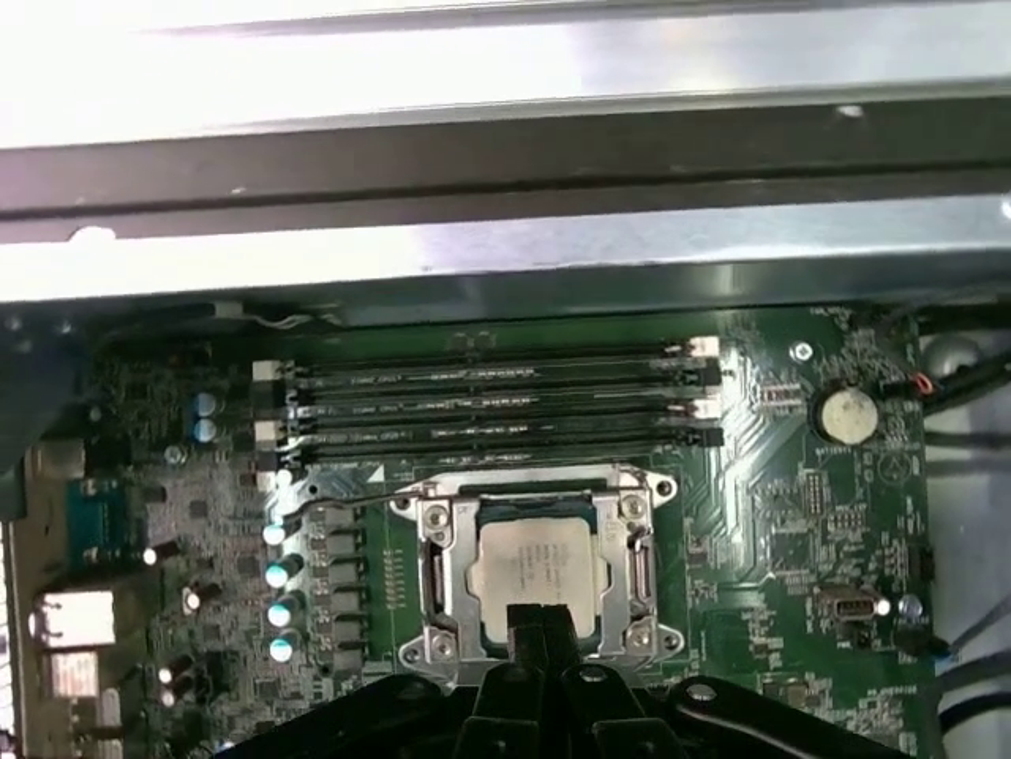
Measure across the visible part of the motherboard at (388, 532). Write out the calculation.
Physical size ≈ 30.5 cm
Endpoints: (66, 534), (926, 531)
Size in the image = √((926 - 66)² + (534 - 531)²) = 860 px
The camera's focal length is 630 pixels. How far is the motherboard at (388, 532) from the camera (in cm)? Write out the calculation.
Distance = focal length · physical size / size in the image = 630 · 30.5 / 860 = 22.3 cm
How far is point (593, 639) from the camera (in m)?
0.219
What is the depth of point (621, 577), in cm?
21.8
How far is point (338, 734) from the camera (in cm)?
9.2
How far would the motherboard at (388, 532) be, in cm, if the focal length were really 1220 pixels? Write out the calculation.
Distance = focal length · physical size / size in the image = 1220 · 30.5 / 860 = 43.3 cm
